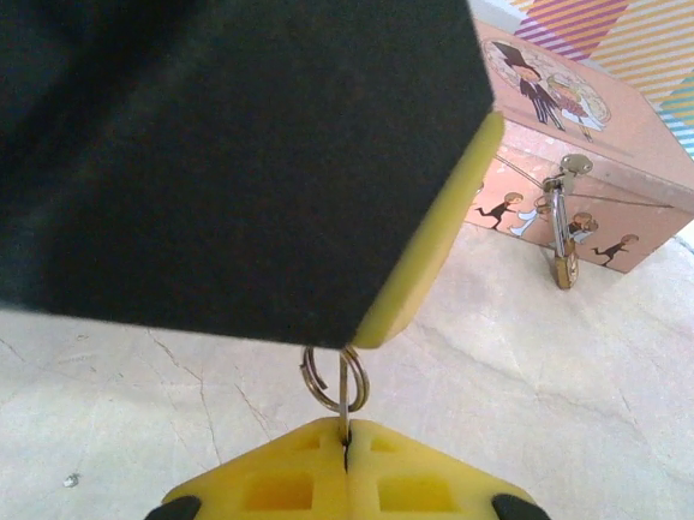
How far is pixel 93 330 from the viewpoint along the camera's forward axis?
207 millimetres

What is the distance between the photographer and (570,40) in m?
0.51

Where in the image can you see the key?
[345,399]

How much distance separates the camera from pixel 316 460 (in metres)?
0.07

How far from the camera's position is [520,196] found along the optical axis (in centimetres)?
34.3

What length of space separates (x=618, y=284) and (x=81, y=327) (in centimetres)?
38.2

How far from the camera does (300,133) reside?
45 mm

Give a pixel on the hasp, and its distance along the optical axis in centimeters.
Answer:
(573, 167), 31.9 centimeters

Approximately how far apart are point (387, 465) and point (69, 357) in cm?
17.6

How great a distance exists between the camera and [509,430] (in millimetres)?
251

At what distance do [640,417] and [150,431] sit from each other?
0.930 feet

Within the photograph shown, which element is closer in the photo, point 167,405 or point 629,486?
point 167,405

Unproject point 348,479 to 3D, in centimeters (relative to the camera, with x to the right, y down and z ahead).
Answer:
(0.0, 3.2, 6.8)

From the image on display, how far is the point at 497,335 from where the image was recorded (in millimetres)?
295

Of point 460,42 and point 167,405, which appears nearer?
point 460,42

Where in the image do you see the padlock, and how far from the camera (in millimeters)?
[563, 264], 338 millimeters

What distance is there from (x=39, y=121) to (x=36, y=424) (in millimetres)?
184

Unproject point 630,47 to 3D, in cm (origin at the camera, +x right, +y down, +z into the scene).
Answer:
(28.3, -21.2, 47.4)

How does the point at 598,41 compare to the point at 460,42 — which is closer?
the point at 460,42

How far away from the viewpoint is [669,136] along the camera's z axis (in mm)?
390
